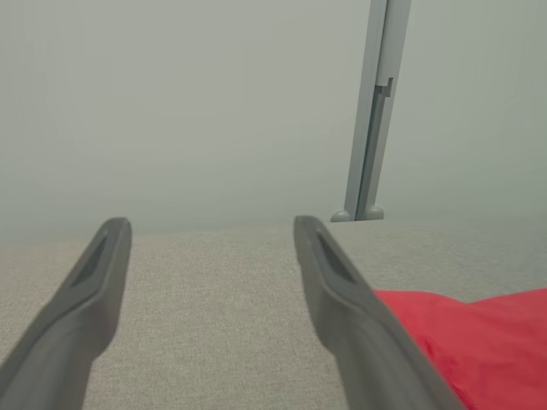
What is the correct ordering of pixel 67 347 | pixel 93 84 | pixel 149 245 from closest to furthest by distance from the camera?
pixel 67 347
pixel 149 245
pixel 93 84

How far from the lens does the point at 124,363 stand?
305mm

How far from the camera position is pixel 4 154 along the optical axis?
65.8 centimetres

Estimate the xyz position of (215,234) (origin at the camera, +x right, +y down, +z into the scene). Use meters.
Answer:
(-0.076, 0.037, 0.524)

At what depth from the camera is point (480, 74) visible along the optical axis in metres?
0.84

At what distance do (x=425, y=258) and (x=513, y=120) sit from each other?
58.9 centimetres

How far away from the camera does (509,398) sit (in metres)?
0.27

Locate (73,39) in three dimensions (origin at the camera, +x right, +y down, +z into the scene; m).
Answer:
(-0.327, -0.272, 0.627)

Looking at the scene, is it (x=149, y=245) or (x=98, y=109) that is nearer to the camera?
(x=149, y=245)

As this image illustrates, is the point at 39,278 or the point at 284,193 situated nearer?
the point at 39,278

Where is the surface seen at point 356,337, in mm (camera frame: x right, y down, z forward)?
(15, 24, 77)

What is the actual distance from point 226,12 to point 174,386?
0.60 m

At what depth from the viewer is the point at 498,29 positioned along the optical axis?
81.3 centimetres

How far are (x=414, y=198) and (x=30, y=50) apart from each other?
79.1cm

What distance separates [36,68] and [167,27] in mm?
228

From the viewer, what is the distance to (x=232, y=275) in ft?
1.39

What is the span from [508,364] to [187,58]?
61.6 centimetres

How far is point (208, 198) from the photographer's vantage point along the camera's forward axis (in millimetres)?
785

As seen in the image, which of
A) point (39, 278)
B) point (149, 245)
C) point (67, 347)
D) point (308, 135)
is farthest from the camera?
point (308, 135)

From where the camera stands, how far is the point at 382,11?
75.6 centimetres

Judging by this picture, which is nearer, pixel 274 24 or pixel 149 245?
pixel 149 245

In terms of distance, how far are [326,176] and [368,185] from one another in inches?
3.99

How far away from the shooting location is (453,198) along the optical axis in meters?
0.94
